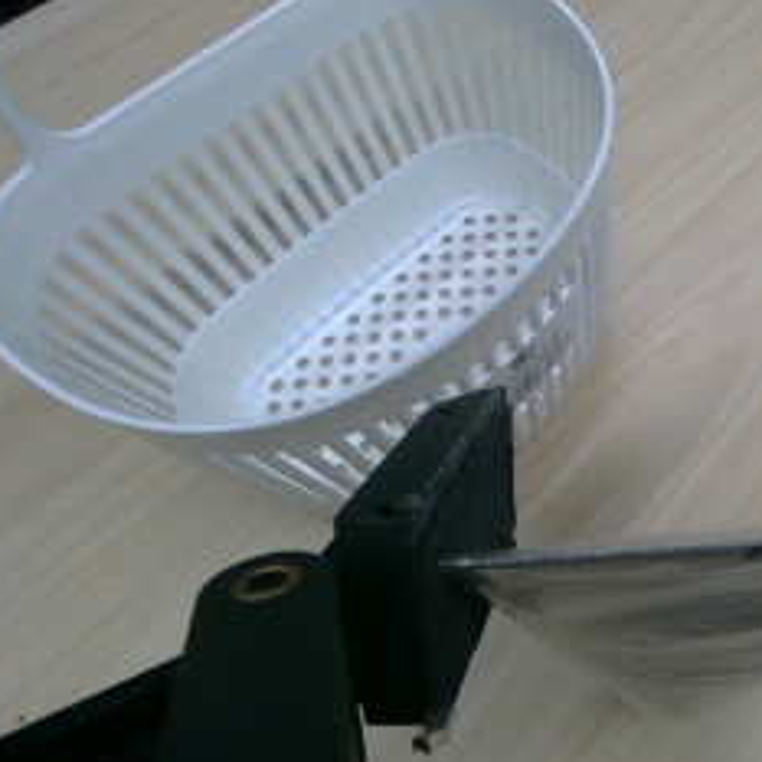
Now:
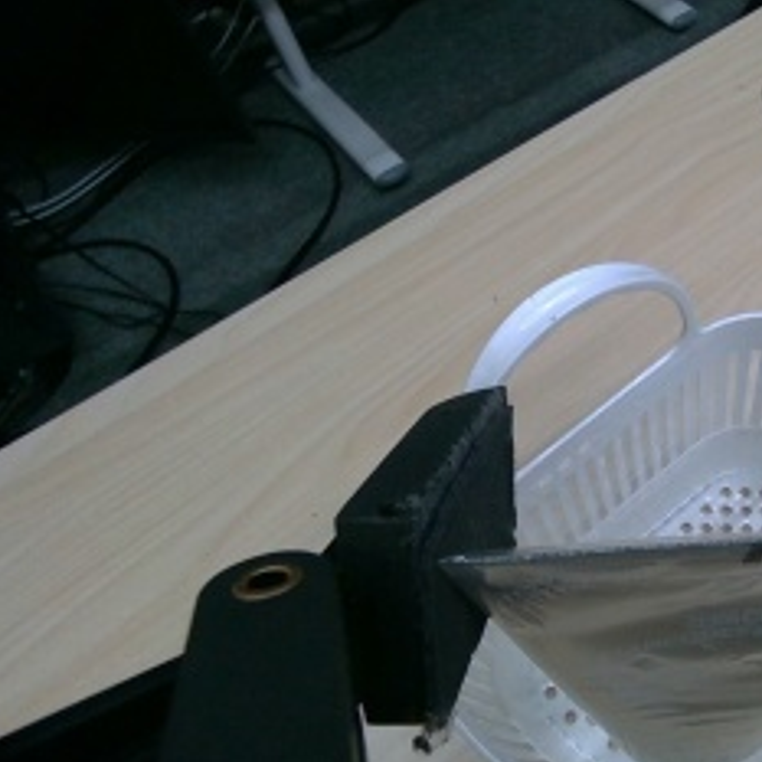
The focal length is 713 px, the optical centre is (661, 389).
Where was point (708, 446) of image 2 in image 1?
[432, 159]
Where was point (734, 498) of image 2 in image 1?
[477, 226]
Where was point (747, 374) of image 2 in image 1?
[437, 43]
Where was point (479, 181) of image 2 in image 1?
out of view
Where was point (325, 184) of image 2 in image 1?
hidden
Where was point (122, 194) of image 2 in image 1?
out of view
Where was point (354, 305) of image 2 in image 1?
[40, 68]
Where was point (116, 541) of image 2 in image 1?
out of view
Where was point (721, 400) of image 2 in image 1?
[423, 89]
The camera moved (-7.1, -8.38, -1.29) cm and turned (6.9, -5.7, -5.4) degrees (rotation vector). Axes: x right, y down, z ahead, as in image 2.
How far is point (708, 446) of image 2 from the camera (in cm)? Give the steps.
Same point in image 1: (432, 159)
Lens distortion: small
Without the rotation = (432, 159) rotated by (-6.9, 5.7, 5.4) degrees = (531, 239)
Disparity in y = 239 - 446 = -207 px
Pixels from centre = 239 - 389 = -150 px
Depth = (focal length · move down - pixels from centre · move ahead) / disparity = (713 · (-8.38) - (-150) · (-1.29)) / (-207) = (-5974.94 - 193.5) / (-207) = -6168.44 / (-207) = 29.8 cm
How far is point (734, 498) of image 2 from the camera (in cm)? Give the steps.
Same point in image 1: (477, 226)
Lens distortion: small
Without the rotation = (477, 226) rotated by (-6.9, 5.7, 5.4) degrees = (565, 304)
Disparity in y = 304 - 498 = -194 px
Pixels from centre = 304 - 389 = -85 px
Depth = (focal length · move down - pixels from centre · move ahead) / disparity = (713 · (-8.38) - (-85) · (-1.29)) / (-194) = (-5974.94 - 109.65) / (-194) = -6084.59 / (-194) = 31.4 cm
